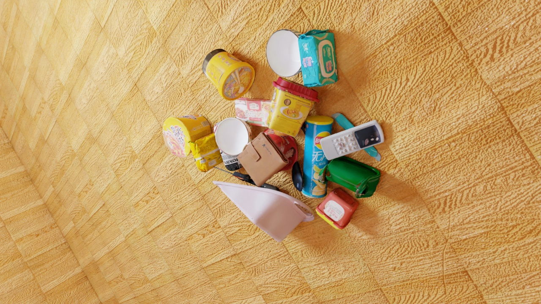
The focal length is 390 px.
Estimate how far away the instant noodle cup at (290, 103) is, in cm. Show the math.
Opposite edges: (294, 82), (275, 132)
Actual size ≈ 13.6 cm
Apparent size = √((294 - 275)² + (132 - 82)²) = 53 px
Distance from the camera = focal length × actual size / apparent size = 390 × 13.6 / 53 = 100.1 cm
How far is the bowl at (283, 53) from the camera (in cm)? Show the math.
Opposite edges: (283, 29), (283, 77)
Actual size ≈ 12.1 cm
Apparent size = 77 - 29 = 48 px
Distance from the camera = focal length × actual size / apparent size = 390 × 12.1 / 48 = 98.3 cm
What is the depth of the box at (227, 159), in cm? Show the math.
Opposite edges: (214, 125), (236, 170)
Actual size ≈ 16.1 cm
Apparent size = √((236 - 214)² + (170 - 125)²) = 50 px
Distance from the camera = focal length × actual size / apparent size = 390 × 16.1 / 50 = 125.6 cm
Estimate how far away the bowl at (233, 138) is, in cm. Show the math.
Opposite edges: (232, 117), (232, 155)
Actual size ≈ 11.3 cm
Apparent size = 155 - 117 = 38 px
Distance from the camera = focal length × actual size / apparent size = 390 × 11.3 / 38 = 116.0 cm
